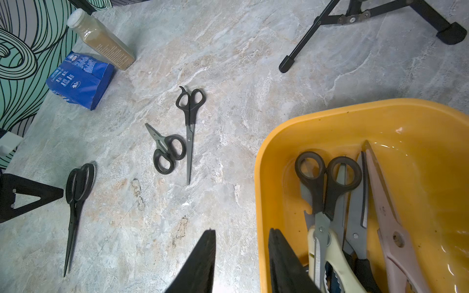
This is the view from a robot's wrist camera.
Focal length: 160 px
[request] Is the bottle on the left or right of the gripper as seen in the photo?
A. left
B. right
[reply] A
[request] How far must the jaws travel forward to reach the level of the bottle?
A. 29.6 centimeters
B. 51.5 centimeters
C. 17.1 centimeters
D. 89.3 centimeters
[reply] A
[request] Determine if the end effector, advanced 30 centimeters along its pointing direction, would still be short of the long black scissors at [80, 180].
A. Yes
B. No
[reply] B
[request] In the wrist cam view, is the bottle up or down from where the gripper points, and by how much?
A. 12.7 centimeters down
B. 12.7 centimeters up
[reply] B
